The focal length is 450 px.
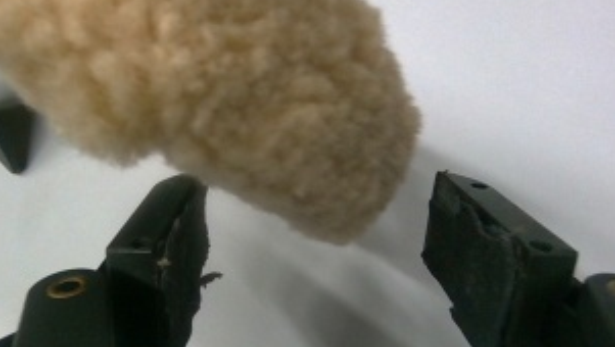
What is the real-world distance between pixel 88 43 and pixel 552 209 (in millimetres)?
129

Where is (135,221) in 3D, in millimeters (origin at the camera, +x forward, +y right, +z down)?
(73, -29, 8)

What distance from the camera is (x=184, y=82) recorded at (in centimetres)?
6.4

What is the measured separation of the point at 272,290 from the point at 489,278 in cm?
7.0

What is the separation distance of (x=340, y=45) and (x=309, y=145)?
0.054 ft

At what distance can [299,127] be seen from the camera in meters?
0.071

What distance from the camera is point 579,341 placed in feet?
0.219

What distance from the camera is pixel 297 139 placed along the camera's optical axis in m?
0.071

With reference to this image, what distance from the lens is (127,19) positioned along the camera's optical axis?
0.061m

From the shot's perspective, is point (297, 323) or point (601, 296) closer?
point (601, 296)

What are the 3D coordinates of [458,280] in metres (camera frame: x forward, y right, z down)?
(0.087, 0.029, 0.021)

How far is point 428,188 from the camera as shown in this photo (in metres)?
0.141

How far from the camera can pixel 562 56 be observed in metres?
0.158

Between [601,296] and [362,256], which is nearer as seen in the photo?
[601,296]

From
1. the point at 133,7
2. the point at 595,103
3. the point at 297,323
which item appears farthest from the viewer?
the point at 595,103

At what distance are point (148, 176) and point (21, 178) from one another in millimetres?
52

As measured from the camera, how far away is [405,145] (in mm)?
83

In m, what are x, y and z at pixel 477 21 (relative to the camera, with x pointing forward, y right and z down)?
(0.169, 0.062, -0.056)

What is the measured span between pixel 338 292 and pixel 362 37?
0.261 ft

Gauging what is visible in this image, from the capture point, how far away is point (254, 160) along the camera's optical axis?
0.232ft

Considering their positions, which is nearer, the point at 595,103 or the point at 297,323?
the point at 297,323

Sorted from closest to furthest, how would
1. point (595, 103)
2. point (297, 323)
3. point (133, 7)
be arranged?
point (133, 7) → point (297, 323) → point (595, 103)
